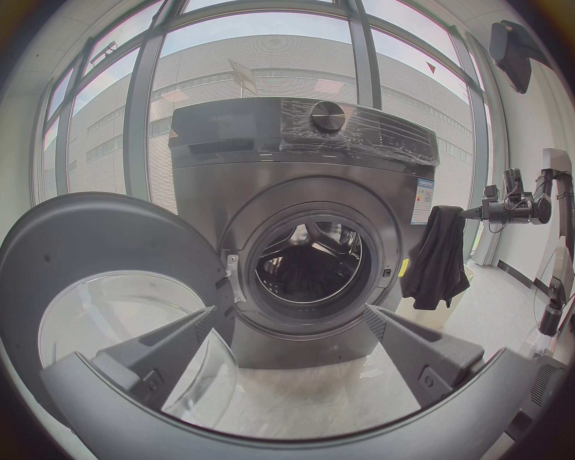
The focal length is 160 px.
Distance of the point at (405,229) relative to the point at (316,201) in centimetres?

Approximately 23.3 cm

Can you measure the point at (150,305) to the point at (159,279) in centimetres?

Approximately 3.9 cm

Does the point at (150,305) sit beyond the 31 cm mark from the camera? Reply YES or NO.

NO

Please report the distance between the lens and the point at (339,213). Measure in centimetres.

Approximately 30.3 cm

